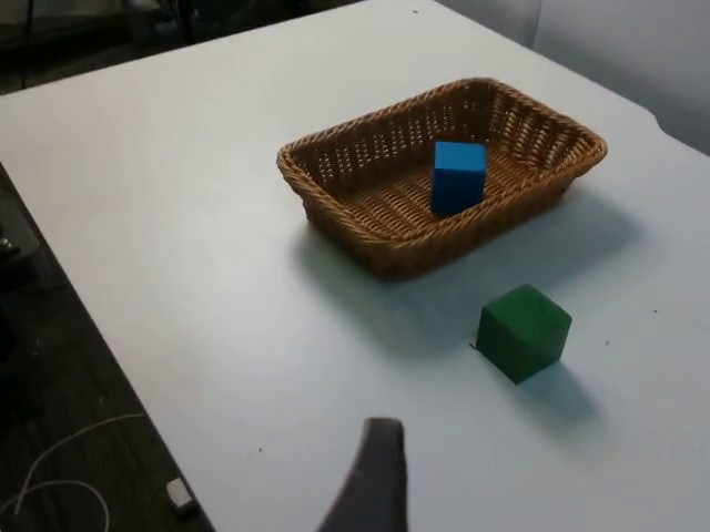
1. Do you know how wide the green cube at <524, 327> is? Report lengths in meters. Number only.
0.073
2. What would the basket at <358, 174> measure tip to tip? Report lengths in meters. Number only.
0.294
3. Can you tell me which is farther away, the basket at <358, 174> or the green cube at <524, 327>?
basket
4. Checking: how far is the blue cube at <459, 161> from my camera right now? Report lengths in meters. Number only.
0.660
